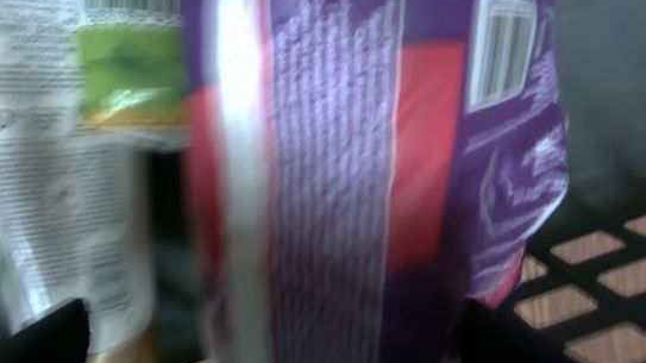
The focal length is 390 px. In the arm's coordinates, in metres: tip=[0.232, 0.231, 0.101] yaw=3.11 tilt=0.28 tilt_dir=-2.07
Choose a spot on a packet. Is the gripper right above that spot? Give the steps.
Packet: at (378, 177)
Where the gripper would land: (264, 319)
Error right in the picture ≈ 0.017 m
Error up in the picture ≈ 0.040 m
Picture right, in the arm's axes = (cos(yaw), sin(yaw)) = (cos(3.11), sin(3.11)) = (-1.000, 0.032)
Picture up, in the arm's axes = (-sin(yaw), cos(yaw)) = (-0.032, -1.000)
Move = error right · picture right + error up · picture up = 0.017 · (-1.000, 0.032) + 0.040 · (-0.032, -1.000) = (-0.018, -0.039) m
Goal = tip + move = (0.232, 0.231) + (-0.018, -0.039) = (0.214, 0.192) m
Distance to move = √((-0.018)² + (-0.039)²) = 0.043 m
Lined up (within 0.02 m)? 0.043 ≥ 0.02, so no
